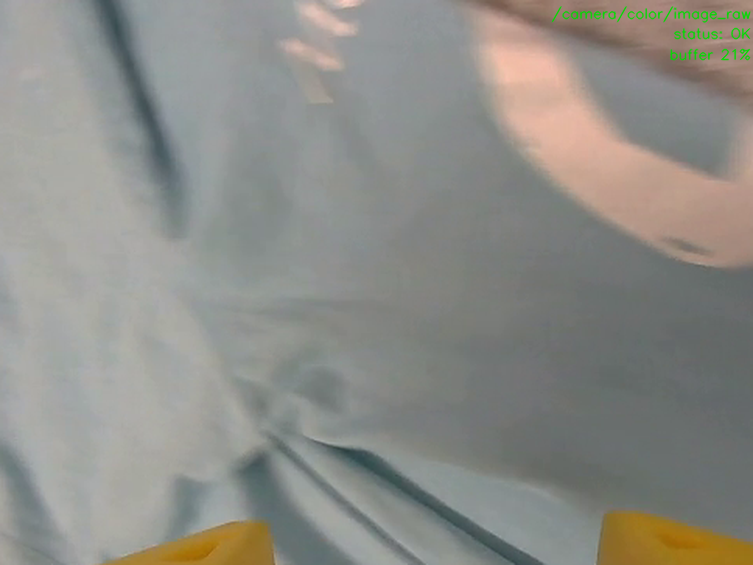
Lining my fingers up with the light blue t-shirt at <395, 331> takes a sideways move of 0.9 cm left.
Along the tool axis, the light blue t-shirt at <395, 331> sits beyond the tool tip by 7.3 cm.
